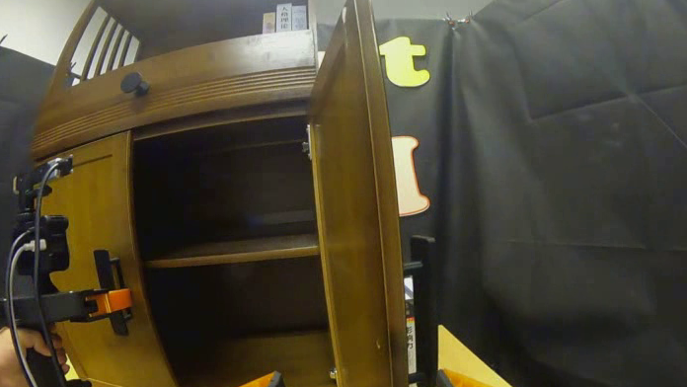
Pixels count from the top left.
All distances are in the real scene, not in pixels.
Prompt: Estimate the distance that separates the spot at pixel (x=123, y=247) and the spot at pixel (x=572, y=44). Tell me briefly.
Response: About 107.5 cm, straight-line.

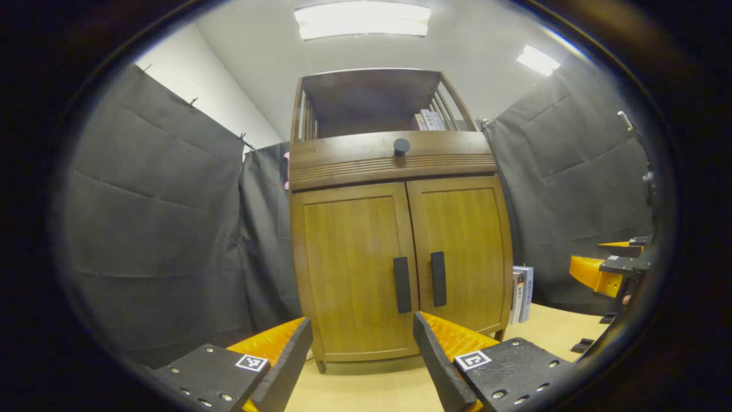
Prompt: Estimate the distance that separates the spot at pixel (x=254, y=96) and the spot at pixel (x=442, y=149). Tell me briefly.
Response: About 280.2 cm, straight-line.

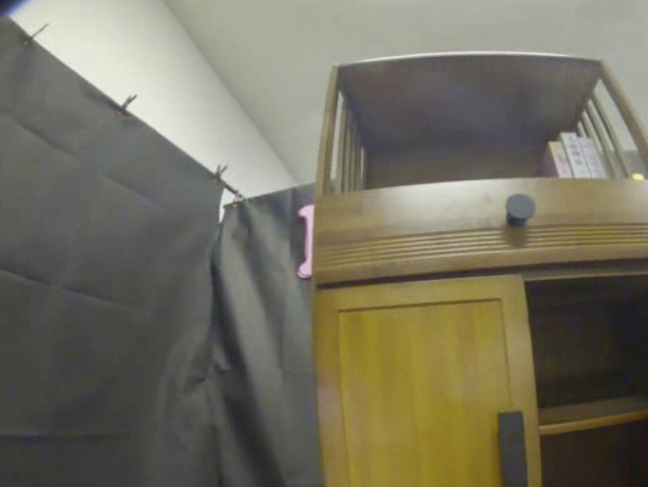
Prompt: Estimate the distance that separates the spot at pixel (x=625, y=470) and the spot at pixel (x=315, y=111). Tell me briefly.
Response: About 293.4 cm, straight-line.

